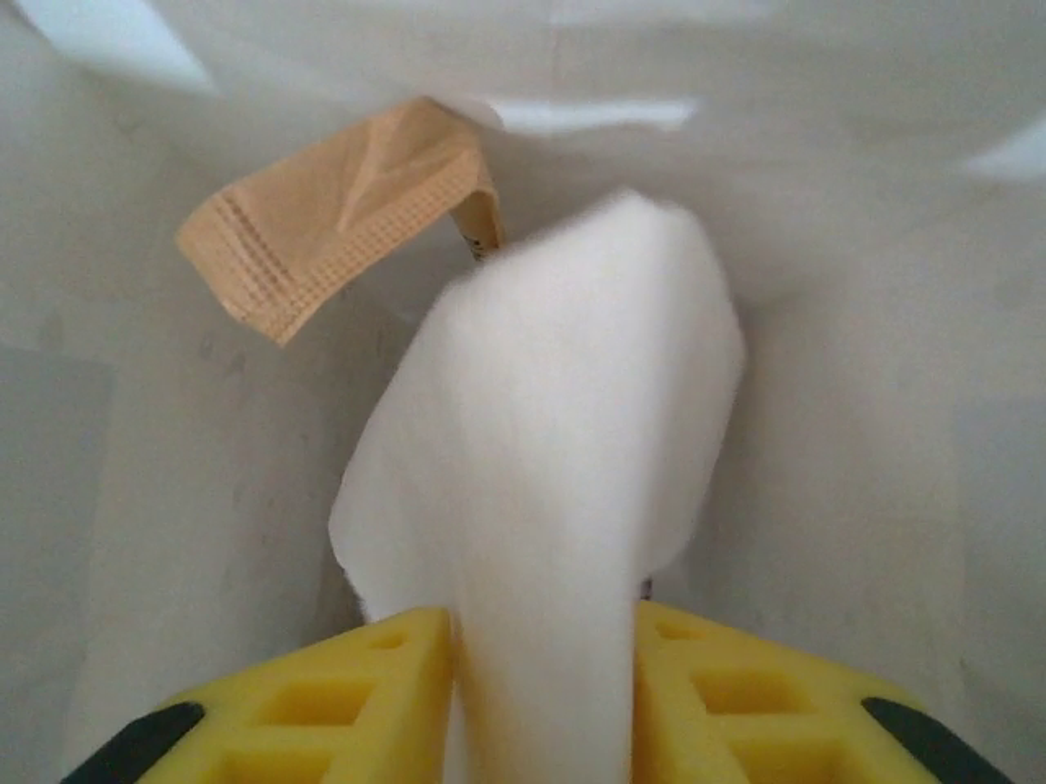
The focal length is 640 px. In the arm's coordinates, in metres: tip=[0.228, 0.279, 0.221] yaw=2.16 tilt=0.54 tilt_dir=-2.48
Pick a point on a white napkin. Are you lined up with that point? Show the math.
White napkin: pixel (556, 441)
Going straight down, the gripper lands at: (532, 634)
Offset right in the picture ≈ 0.004 m
Offset up in the picture ≈ 0.028 m
Picture right, in the arm's axes = (cos(yaw), sin(yaw)) = (cos(2.16), sin(2.16)) = (-0.556, 0.831)
Picture up, in the arm's axes = (-sin(yaw), cos(yaw)) = (-0.831, -0.556)
Move = offset right × picture right + offset up × picture up = 0.004 × (-0.556, 0.831) + 0.028 × (-0.831, -0.556) = (-0.025, -0.012) m
New position = tip + move = (0.228, 0.279) + (-0.025, -0.012) = (0.203, 0.267) m
Length of the move = √((-0.025)² + (-0.012)²) = 0.028 m
Lined up (within 0.02 m)? 0.028 ≥ 0.02, so no
